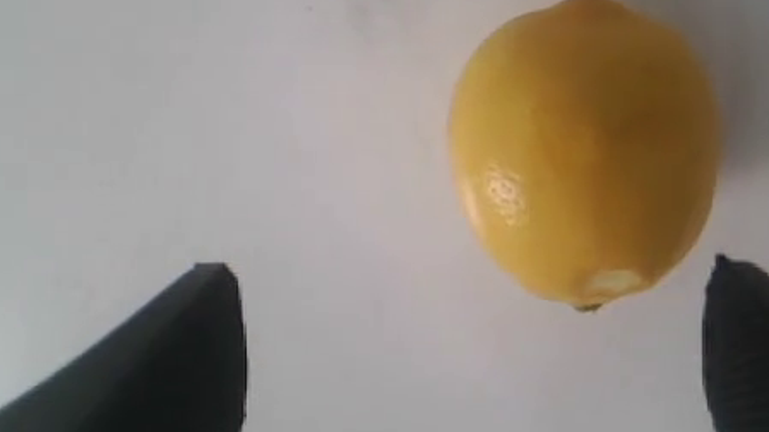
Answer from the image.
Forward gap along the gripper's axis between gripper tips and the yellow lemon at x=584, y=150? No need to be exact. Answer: 4 centimetres
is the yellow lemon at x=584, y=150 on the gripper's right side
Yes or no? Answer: yes
